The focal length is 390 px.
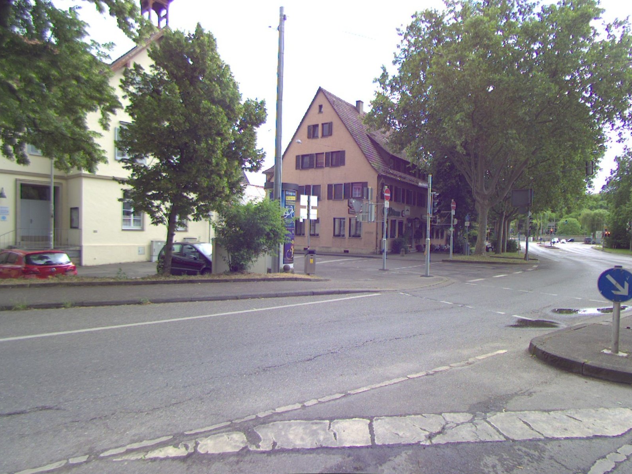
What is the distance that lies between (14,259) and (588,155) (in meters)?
33.0

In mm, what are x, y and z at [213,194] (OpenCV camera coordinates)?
(-2659, -1062, 10303)

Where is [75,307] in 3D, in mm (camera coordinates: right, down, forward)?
(-4494, 1272, 7504)

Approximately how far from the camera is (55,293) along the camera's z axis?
8188 mm

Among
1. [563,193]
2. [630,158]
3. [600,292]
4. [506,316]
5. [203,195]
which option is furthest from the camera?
[630,158]

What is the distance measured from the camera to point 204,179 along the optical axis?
9.88 meters

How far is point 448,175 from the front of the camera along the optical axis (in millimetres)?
32980

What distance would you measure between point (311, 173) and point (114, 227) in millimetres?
18217

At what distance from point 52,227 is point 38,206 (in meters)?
1.29

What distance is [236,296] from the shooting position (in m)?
9.08

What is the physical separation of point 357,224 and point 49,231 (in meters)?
26.3

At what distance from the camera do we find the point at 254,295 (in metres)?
9.26

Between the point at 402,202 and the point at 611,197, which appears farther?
the point at 611,197

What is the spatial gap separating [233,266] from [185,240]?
13.8m

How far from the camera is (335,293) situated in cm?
994

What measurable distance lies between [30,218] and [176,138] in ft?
56.1

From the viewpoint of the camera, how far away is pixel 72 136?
13047 mm

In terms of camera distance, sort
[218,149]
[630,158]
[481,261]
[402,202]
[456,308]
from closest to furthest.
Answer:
[456,308] → [218,149] → [481,261] → [402,202] → [630,158]

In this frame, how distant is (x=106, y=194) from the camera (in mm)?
21778

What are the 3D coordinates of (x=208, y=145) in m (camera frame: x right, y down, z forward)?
(-2.64, -2.17, 9.76)

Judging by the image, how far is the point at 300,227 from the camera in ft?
121

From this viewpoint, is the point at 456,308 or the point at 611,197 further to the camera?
the point at 611,197

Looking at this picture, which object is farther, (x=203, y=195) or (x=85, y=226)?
(x=85, y=226)
